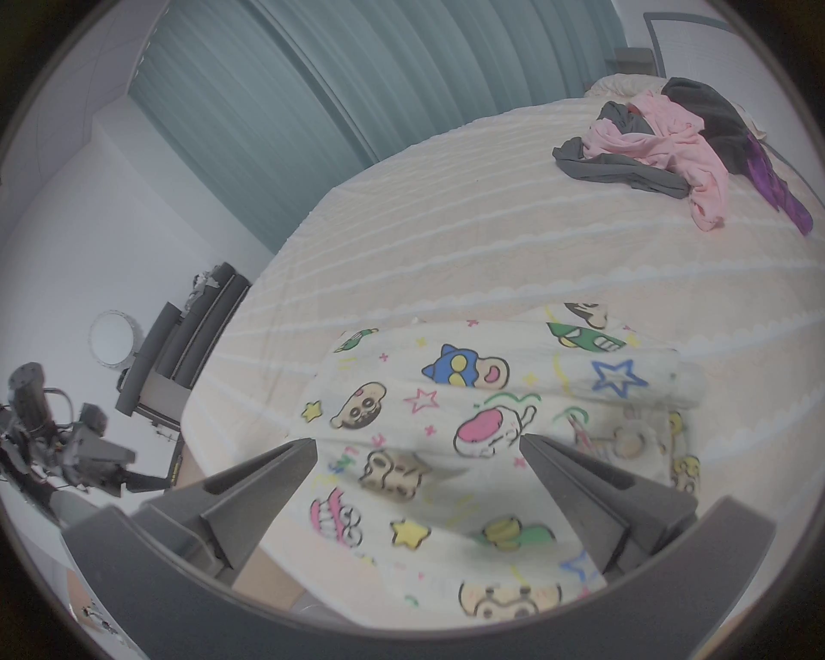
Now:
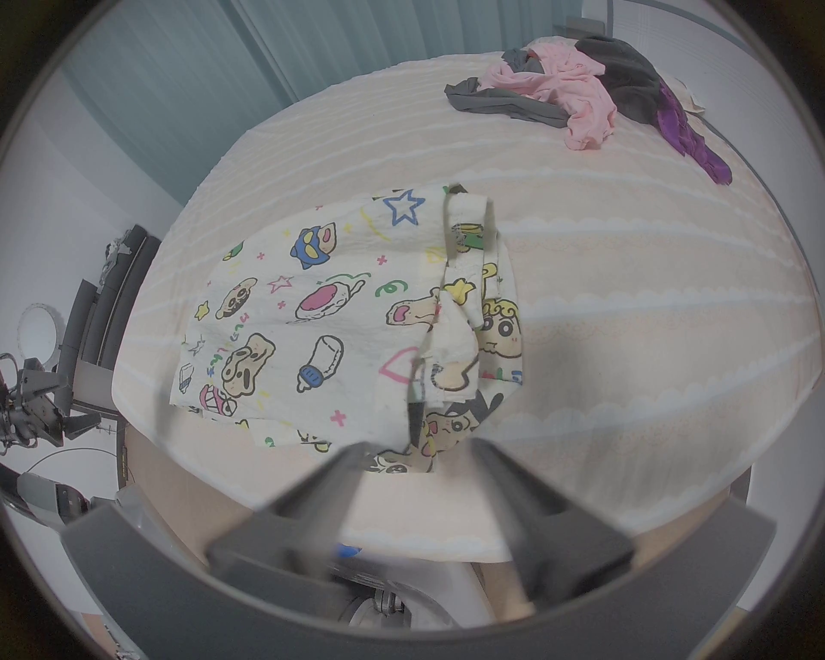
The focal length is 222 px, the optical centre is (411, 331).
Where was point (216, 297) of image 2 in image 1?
[331, 399]
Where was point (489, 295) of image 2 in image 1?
[677, 453]
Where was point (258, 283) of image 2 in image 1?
[389, 395]
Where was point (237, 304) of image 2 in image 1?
[364, 417]
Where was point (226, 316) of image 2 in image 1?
[348, 428]
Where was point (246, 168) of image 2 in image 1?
[342, 229]
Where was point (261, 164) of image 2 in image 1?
[358, 227]
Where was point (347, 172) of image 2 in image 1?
[473, 253]
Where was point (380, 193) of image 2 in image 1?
[526, 289]
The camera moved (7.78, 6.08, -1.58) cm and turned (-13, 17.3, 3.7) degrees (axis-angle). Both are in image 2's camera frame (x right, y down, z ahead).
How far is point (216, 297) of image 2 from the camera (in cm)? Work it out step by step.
Match in image 1: (331, 399)
Lens distortion: too large to triangulate
Depth ≈ 18.1 cm
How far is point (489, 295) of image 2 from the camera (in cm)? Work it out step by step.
Match in image 1: (677, 453)
Lens distortion: too large to triangulate
Depth ≈ 13.4 cm
